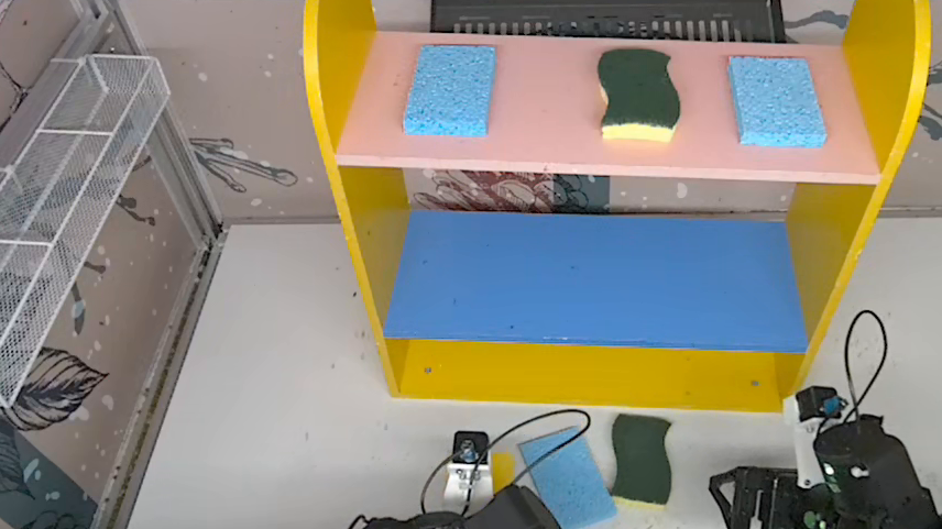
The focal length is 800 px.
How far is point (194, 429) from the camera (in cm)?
100.5
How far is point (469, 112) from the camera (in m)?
0.736
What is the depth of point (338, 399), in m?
1.040
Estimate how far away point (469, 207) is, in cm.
125.9
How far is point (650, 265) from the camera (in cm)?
98.7
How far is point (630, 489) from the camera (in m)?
0.932
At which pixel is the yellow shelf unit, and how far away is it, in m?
(639, 306), 0.942 m
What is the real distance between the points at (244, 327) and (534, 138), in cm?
58.4
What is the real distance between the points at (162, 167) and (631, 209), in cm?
70.1
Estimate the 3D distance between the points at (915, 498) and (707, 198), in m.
0.703
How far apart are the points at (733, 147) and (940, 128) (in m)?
0.597
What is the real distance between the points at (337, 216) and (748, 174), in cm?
39.2
